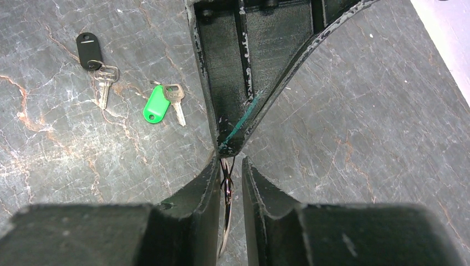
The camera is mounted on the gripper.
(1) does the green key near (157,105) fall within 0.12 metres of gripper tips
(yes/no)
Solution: No
